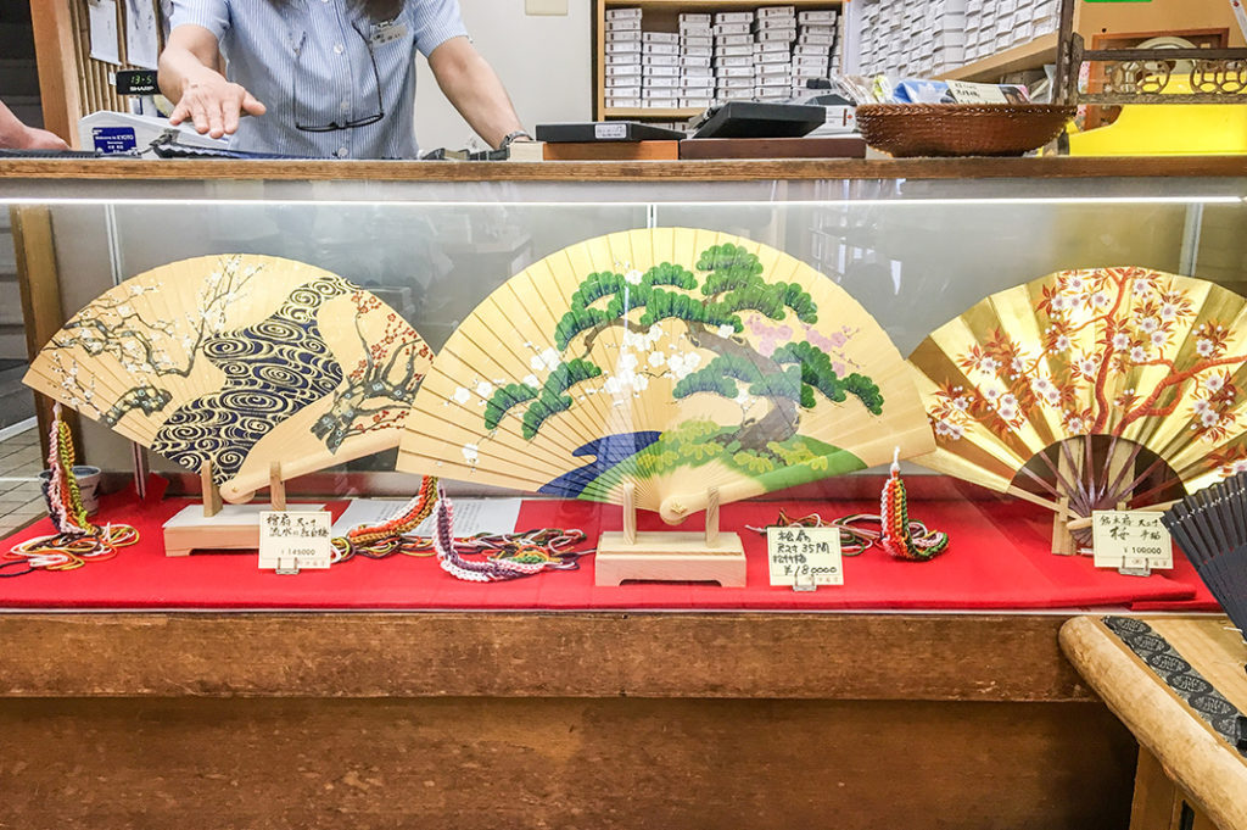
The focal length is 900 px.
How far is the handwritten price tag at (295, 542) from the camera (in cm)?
147.8
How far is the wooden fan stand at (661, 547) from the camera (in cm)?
144.3
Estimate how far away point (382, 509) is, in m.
1.687
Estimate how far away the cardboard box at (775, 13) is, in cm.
454.3
